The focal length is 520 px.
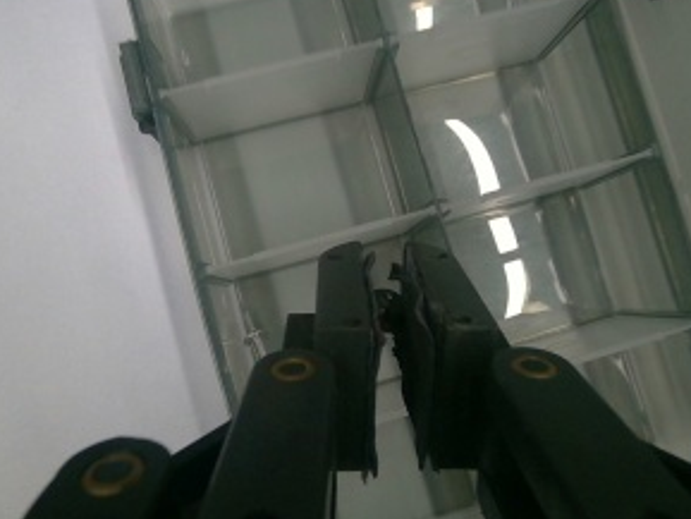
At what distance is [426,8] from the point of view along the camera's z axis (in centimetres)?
18.6

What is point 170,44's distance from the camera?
179 millimetres

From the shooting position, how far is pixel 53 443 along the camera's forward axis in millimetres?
168

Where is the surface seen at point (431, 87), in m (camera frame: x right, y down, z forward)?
(0.031, -0.061, 0.184)

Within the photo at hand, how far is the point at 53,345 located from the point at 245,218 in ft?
0.247

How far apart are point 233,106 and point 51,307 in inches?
3.55

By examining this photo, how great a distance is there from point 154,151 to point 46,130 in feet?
0.122

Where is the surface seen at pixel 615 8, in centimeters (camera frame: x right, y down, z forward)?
(7.7, -7.2, 14.8)

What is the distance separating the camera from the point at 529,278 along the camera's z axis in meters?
0.182

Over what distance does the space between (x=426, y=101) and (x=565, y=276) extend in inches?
3.08

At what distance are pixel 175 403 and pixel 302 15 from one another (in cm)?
14.0

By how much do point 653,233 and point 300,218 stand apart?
109 mm

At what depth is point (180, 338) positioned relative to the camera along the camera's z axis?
0.173 meters

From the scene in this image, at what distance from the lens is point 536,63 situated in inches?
7.34

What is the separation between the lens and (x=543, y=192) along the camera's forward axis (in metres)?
0.167

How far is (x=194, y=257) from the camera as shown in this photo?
135 mm

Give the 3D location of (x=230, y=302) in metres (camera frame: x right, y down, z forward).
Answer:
(-0.038, 0.014, 0.174)

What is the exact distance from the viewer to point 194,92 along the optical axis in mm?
138
